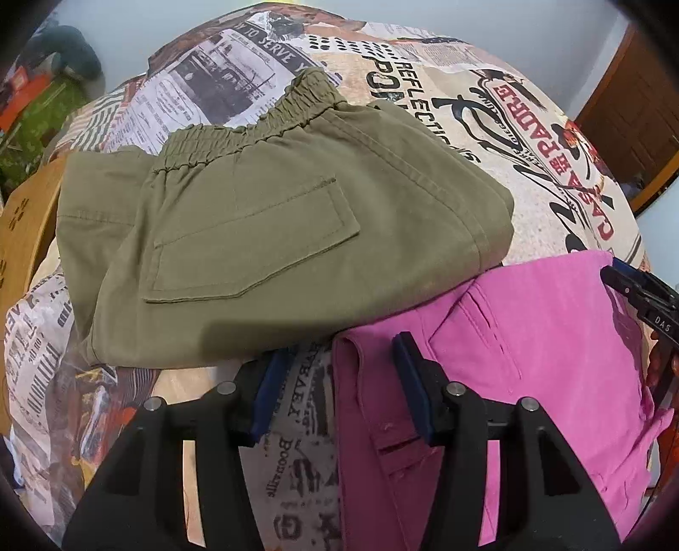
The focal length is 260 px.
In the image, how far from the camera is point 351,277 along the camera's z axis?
4.12 inches

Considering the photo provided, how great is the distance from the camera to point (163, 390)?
0.109m

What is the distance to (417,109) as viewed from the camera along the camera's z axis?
0.245 meters

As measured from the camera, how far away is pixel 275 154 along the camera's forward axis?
5.90 inches

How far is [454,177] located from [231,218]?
11.5 centimetres

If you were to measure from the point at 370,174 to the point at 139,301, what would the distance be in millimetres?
145

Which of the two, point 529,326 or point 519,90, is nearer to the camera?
point 529,326

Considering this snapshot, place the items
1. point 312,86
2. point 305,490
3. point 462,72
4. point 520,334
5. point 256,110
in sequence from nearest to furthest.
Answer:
point 305,490 < point 520,334 < point 312,86 < point 256,110 < point 462,72

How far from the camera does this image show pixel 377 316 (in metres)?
0.107

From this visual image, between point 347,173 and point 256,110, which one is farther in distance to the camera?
point 256,110

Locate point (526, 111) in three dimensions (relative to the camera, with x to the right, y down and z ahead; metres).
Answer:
(0.254, -0.223, 0.238)

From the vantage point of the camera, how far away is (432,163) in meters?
0.120

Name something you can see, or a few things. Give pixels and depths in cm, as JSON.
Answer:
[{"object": "pink pants", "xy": [530, 360], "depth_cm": 10.5}]

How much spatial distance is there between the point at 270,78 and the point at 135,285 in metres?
0.266

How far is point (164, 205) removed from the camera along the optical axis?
144 millimetres

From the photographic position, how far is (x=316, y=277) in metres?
0.107

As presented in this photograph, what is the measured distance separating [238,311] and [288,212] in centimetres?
5.4

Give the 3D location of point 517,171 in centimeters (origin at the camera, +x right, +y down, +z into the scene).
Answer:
(16.1, -9.3, 18.6)
